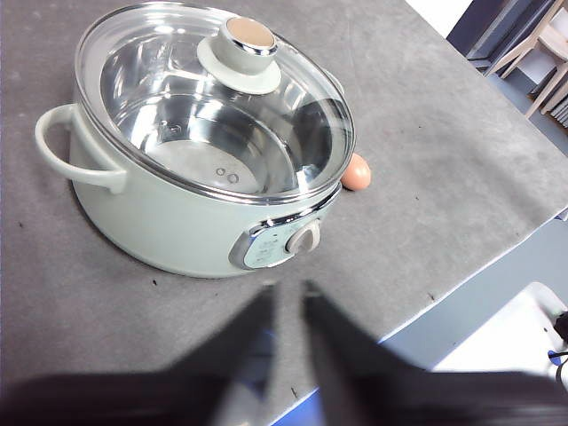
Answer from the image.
### Turn this picture upside down. Is the lid then on the left or right of the brown egg @ (x=356, y=179)?
right

### If this photo were printed on thin paper and viewed through the back against a light, would the brown egg @ (x=356, y=179) appear to the right or left of the lid?
left

### Scanning sideways across the image, starting from which edge, right or left, would the grey table cover @ (x=468, y=177) turn up sooner?
right

### Scanning this photo from top to bottom, which of the lid or the brown egg @ (x=356, y=179) do you reach last?
the brown egg

